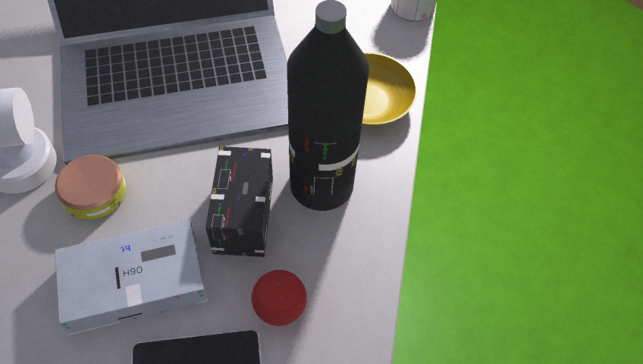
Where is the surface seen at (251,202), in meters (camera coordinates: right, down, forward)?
(-0.085, 0.024, 0.766)

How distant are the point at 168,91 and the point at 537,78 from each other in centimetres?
163.7

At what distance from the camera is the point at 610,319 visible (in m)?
1.748

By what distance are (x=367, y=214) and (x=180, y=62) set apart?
37.6 centimetres

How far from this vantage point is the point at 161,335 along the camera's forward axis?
74.8cm

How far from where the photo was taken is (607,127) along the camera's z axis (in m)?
2.111

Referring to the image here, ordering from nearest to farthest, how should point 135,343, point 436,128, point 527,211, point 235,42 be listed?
point 135,343
point 235,42
point 527,211
point 436,128

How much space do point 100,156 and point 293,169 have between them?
0.263 m

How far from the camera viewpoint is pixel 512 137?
6.812 ft

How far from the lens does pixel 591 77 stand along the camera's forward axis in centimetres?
222.8

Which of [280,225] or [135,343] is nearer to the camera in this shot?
[135,343]

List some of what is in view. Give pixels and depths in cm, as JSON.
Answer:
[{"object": "box", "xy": [240, 202], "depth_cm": 76.5}, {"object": "bottle", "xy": [325, 110], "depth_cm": 66.5}, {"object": "laptop", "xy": [167, 73], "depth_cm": 95.1}]

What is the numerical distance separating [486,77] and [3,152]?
175.3cm

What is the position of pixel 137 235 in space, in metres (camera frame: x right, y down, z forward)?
(-0.226, 0.066, 0.775)

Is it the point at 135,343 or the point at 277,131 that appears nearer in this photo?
the point at 135,343

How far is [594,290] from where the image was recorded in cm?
179.4

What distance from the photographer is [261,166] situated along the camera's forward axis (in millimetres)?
794

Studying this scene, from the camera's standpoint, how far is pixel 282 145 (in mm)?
900
